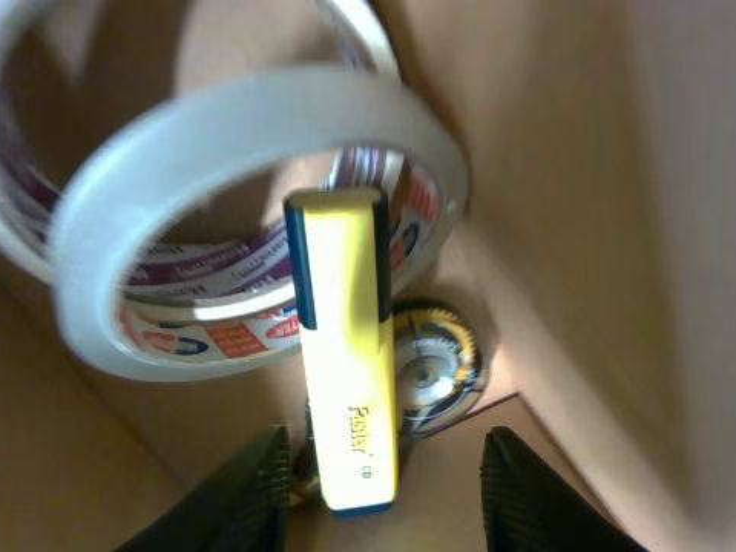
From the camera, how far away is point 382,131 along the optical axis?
0.306 ft

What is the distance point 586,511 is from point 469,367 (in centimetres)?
11.9

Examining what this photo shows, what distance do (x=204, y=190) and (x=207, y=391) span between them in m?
0.108

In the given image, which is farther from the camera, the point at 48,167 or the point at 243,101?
the point at 48,167

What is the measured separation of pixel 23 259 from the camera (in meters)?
0.105

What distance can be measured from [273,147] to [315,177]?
0.067 m

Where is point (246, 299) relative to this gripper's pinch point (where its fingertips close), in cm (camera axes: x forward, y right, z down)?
(4.2, -3.5, -2.7)

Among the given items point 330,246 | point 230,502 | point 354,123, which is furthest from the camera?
point 330,246

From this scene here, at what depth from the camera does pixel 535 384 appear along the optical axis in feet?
0.548

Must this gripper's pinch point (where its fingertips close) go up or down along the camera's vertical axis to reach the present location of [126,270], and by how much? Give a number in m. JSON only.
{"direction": "up", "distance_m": 0.035}

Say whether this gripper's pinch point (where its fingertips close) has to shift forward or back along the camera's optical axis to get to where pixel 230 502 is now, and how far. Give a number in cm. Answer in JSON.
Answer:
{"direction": "back", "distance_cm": 3.0}

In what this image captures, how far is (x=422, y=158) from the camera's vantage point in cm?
10.5

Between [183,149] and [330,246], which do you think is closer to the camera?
[183,149]

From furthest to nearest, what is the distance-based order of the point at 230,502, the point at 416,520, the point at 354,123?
the point at 416,520, the point at 354,123, the point at 230,502

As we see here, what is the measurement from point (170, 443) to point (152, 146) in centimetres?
13.0

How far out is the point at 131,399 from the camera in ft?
0.549

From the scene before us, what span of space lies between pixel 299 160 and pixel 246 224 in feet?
0.084

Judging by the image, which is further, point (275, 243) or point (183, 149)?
point (275, 243)

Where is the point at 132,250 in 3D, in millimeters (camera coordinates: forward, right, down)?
(90, -42, -5)

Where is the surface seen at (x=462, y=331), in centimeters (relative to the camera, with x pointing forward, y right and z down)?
(17.4, 3.3, 2.0)

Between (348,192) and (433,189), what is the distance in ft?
0.066

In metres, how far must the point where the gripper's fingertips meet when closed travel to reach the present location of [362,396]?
0.044

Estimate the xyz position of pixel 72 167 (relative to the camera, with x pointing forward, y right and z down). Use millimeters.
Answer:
(138, -81, -30)

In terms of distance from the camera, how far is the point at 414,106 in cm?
9.8

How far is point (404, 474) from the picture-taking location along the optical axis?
0.180 metres

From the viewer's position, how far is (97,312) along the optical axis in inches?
3.93

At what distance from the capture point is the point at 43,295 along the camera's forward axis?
14.8 centimetres
